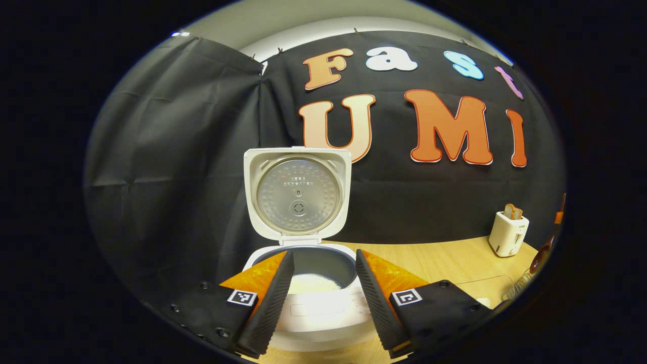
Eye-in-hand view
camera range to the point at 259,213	33.9 cm.
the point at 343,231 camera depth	65.9 cm.
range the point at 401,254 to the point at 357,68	89.0 cm.
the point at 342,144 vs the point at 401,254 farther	The point at 342,144.
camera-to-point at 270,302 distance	6.7 cm.
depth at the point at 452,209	47.4 cm.
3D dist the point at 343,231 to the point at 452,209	46.8 cm.
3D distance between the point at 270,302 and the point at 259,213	29.4 cm.
